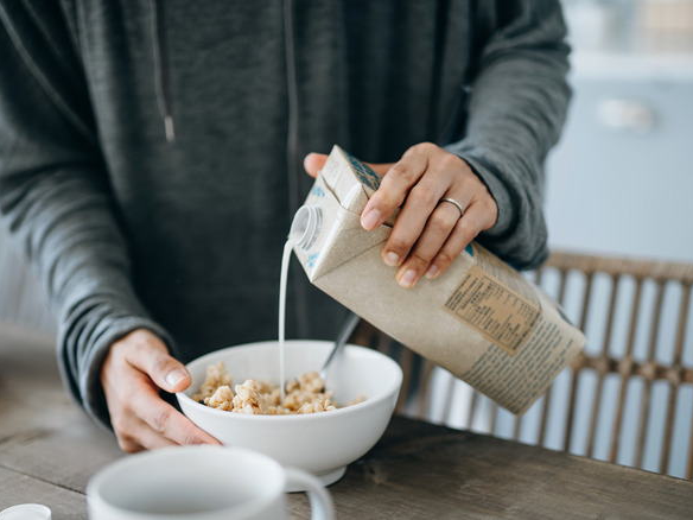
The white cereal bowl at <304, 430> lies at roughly 79.8cm from the camera.
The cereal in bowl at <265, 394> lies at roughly 89.7cm from the camera.
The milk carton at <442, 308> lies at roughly 83.2cm from the camera.
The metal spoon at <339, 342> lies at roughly 91.0cm from the camera.
